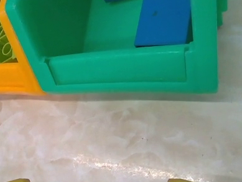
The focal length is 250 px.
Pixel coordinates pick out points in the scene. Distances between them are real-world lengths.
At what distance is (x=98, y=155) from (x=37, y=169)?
2.39 inches

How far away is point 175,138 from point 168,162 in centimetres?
1.6

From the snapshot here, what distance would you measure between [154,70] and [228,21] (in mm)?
70

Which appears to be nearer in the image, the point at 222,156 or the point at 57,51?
the point at 222,156

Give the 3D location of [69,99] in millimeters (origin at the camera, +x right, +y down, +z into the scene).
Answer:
(-45, 8, 210)

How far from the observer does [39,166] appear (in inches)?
7.99

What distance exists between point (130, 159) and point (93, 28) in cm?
11.5

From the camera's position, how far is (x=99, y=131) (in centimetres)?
18.8

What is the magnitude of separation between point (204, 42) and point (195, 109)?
0.06 m

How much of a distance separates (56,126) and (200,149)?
0.12m

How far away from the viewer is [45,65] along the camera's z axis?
0.540ft

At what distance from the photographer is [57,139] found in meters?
0.20

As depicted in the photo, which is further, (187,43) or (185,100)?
(185,100)

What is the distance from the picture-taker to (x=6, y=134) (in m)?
0.23

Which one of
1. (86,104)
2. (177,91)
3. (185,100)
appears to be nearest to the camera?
(177,91)

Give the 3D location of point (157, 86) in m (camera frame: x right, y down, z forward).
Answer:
(0.020, -0.003, 0.144)

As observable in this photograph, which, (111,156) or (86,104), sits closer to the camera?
(111,156)

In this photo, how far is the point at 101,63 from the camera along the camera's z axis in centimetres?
15.2

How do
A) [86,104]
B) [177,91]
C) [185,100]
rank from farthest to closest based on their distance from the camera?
[86,104]
[185,100]
[177,91]

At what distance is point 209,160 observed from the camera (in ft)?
0.49

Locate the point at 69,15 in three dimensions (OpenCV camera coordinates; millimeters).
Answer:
(-41, -60, 194)

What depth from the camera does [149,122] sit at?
0.569 ft

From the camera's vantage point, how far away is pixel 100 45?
206 millimetres
